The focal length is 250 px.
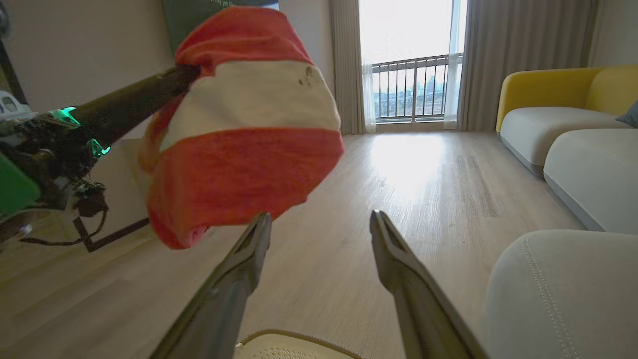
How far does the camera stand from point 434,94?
3.26 meters

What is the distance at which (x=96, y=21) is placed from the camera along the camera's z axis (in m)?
1.09

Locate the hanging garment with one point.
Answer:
(249, 150)

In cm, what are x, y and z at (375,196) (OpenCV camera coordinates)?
(33.9, 10.0, 148.9)

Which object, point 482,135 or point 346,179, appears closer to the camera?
point 346,179

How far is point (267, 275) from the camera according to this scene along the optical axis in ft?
3.01

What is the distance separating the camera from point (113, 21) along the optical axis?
1.15 m

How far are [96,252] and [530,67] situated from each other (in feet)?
13.44

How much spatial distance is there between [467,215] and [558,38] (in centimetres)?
280.1

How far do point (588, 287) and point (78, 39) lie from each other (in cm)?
176.9

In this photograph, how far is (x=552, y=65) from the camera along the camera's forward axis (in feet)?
8.48

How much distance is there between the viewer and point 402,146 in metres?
2.60

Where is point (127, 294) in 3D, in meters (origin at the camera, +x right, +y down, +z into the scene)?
(-0.706, 0.425, 0.896)

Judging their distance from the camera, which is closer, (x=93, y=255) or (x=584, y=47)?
(x=93, y=255)

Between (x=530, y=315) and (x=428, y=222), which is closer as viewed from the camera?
(x=530, y=315)

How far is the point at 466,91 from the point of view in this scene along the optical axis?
117.08 inches

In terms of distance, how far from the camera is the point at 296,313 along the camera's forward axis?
0.74m

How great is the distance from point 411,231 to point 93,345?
118.6cm
